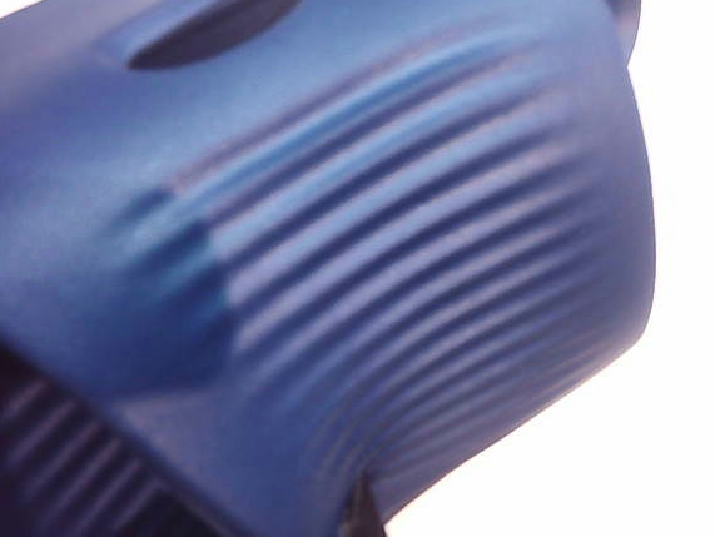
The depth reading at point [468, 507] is 21 cm.
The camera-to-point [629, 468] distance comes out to 22 cm.
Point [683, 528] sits 23 cm from the camera.
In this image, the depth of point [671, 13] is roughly 22 cm.
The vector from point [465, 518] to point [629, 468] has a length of 7 cm.
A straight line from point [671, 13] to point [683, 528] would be 21 cm long.
